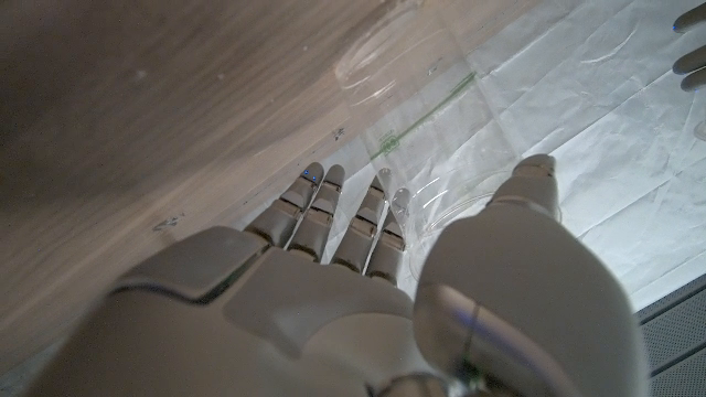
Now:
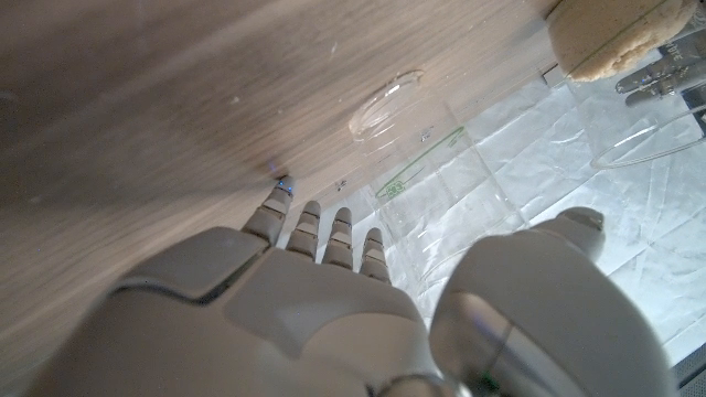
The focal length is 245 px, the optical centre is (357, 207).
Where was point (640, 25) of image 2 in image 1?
out of view
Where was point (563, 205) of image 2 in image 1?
[586, 136]
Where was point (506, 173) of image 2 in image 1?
[525, 104]
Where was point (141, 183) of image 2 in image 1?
[77, 179]
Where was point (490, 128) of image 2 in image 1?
[510, 49]
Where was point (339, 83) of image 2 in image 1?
[301, 24]
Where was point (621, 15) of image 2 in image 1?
out of view
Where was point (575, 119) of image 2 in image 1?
[615, 30]
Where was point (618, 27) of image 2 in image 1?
out of view
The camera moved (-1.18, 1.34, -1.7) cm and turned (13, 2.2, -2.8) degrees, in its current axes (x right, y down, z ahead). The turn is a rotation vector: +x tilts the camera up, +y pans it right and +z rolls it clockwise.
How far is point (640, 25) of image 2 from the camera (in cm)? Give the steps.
Same point in image 1: out of view, so can't triangulate
Depth: about 16.4 cm
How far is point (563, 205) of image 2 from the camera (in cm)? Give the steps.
Same point in image 1: (586, 136)
Lens distortion: small
Without the rotation = (586, 136) rotated by (-13, -2.2, 2.8) degrees = (564, 205)
Disparity in x = 564 - 563 = 1 px, too small to triangulate
Depth: about 69.4 cm
